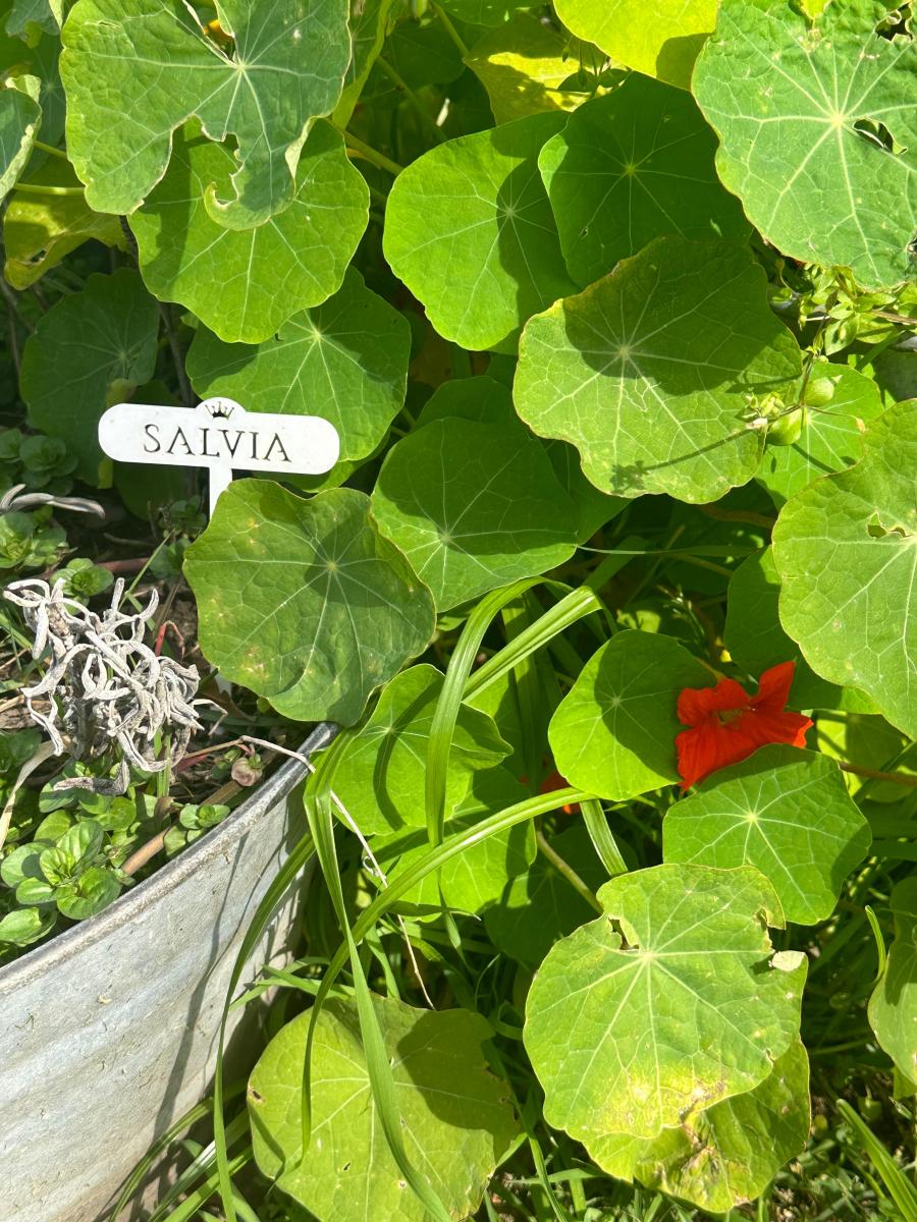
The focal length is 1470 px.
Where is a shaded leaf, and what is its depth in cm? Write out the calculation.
Pixel: (660, 369)
Endpoints: (543, 435), (765, 303)
Apparent size = √((765 − 543)² + (435 − 303)²) = 258 px
Physical size ≈ 9.1 cm
Depth = focal length × physical size / apparent size = 1470 × 9.1 / 258 = 51.8 cm
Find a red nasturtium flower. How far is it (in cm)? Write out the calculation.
Pixel: (735, 722)
Endpoints: (678, 751), (789, 695)
Apparent size = √((789 − 678)² + (751 − 695)²) = 124 px
Physical size ≈ 4.5 cm
Depth = focal length × physical size / apparent size = 1470 × 4.5 / 124 = 53.3 cm
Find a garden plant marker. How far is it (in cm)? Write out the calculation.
Pixel: (219, 440)
Endpoints: (99, 430), (338, 450)
Apparent size = √((338 − 99)² + (450 − 430)²) = 240 px
Physical size ≈ 8.5 cm
Depth = focal length × physical size / apparent size = 1470 × 8.5 / 240 = 52.1 cm
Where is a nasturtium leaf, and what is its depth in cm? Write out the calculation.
Pixel: (661, 1002)
Endpoints: (544, 1114), (774, 894)
Apparent size = √((774 − 544)² + (1114 − 894)²) = 318 px
Physical size ≈ 10.8 cm
Depth = focal length × physical size / apparent size = 1470 × 10.8 / 318 = 49.9 cm
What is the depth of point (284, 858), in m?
0.539
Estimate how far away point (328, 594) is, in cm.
52.4
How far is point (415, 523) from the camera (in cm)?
54.3
